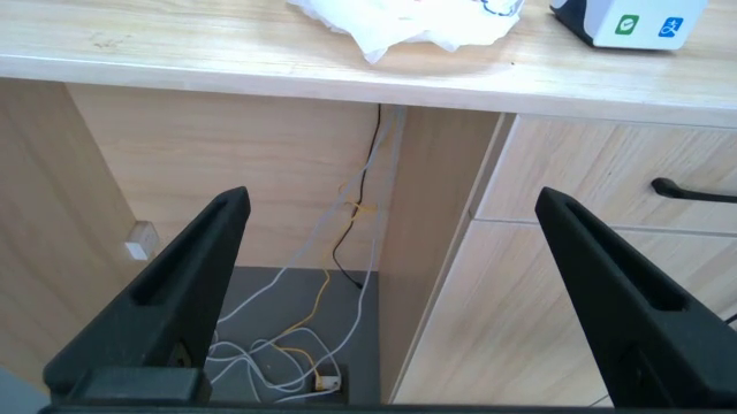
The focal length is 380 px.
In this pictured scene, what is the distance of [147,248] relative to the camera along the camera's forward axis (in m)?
1.111

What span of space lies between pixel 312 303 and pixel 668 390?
1.131 metres

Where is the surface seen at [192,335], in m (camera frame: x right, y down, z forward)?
(-0.039, 0.028, 0.086)

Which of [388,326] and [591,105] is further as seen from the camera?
[388,326]

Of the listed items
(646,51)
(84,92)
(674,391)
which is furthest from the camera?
(84,92)

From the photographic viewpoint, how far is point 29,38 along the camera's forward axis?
0.998 ft

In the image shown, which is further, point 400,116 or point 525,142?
point 400,116

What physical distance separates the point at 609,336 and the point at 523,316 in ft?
1.680

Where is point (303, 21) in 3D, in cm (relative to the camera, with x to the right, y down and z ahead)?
(-5.5, -18.2, 35.5)

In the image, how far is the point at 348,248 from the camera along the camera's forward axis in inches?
46.23

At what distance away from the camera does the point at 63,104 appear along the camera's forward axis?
0.793m

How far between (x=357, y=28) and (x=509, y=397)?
0.814 m

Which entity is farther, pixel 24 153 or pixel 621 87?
pixel 24 153

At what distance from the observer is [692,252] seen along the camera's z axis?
48.9cm

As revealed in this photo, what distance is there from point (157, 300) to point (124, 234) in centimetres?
112.1

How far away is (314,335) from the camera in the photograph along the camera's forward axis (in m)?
1.100

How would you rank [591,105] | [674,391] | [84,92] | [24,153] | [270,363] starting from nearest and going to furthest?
[674,391] → [591,105] → [24,153] → [84,92] → [270,363]

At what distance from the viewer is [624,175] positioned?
37.1 cm

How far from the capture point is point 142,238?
1.072 m

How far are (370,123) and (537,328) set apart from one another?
0.525m

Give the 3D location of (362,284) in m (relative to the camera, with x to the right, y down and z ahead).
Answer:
(0.000, 0.224, 1.197)

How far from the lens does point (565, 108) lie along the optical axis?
30.9cm
